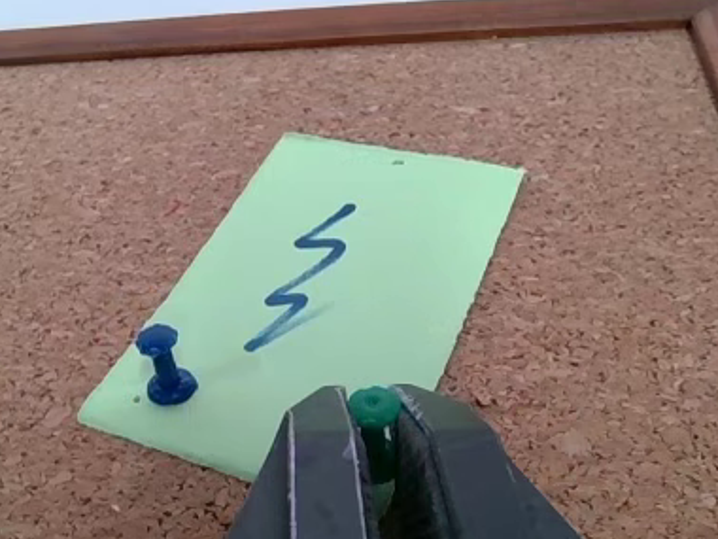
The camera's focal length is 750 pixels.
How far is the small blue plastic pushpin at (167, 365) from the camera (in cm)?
11.7
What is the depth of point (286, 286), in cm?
13.5
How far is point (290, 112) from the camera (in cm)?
17.4
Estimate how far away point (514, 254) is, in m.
0.131
